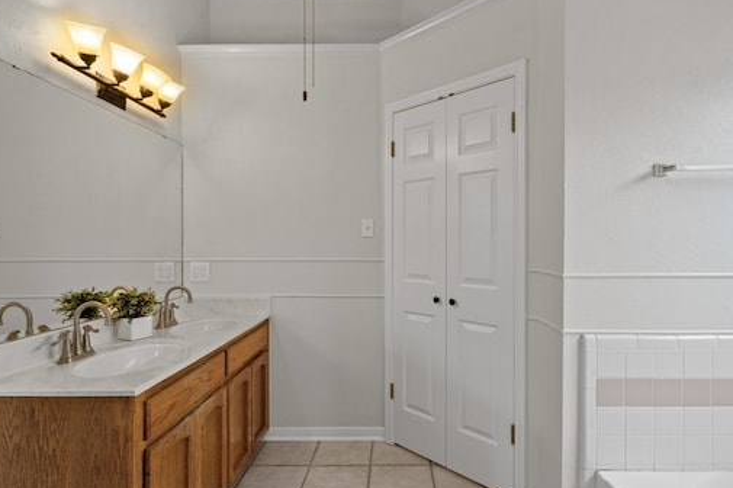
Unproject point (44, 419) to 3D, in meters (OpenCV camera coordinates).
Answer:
(-0.98, 0.53, 1.45)

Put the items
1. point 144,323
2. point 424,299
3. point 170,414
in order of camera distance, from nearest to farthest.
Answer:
point 170,414 < point 144,323 < point 424,299

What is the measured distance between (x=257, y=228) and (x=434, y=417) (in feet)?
5.21

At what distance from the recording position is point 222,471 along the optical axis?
2.08 meters

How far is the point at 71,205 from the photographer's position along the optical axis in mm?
2006

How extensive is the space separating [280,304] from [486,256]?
138cm

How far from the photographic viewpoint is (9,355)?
163 centimetres

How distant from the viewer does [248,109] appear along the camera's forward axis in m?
2.95

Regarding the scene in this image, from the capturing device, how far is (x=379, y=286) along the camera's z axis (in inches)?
113

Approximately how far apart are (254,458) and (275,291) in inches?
39.0

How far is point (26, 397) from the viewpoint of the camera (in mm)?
1444

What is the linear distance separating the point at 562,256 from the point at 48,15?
225cm

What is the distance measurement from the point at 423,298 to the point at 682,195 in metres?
1.39

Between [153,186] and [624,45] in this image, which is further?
[153,186]

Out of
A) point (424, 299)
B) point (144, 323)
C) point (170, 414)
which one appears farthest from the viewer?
point (424, 299)

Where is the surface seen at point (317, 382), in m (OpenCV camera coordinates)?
(-0.31, 0.89, 2.93)

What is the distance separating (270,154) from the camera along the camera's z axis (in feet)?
9.68

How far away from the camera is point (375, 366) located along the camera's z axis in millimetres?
2888

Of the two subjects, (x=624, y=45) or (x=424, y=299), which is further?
(x=424, y=299)

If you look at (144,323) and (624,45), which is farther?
(144,323)

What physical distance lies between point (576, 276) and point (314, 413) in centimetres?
191

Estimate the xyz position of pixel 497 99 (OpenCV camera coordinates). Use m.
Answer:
(0.66, -0.72, 2.24)

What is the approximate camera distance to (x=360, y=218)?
2.90m
